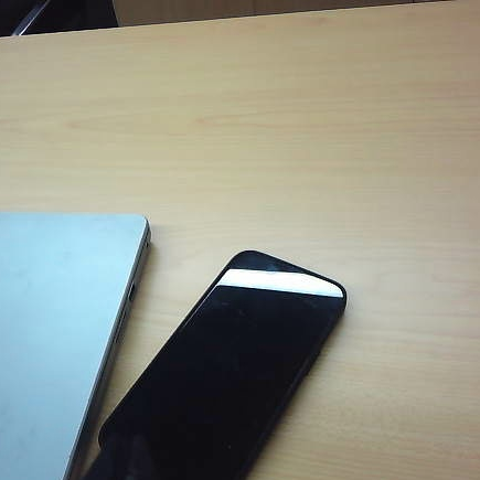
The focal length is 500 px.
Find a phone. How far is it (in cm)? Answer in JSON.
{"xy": [209, 400], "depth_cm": 27.9}
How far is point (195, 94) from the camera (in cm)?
51.5
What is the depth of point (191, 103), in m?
0.51
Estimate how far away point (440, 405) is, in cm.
26.6
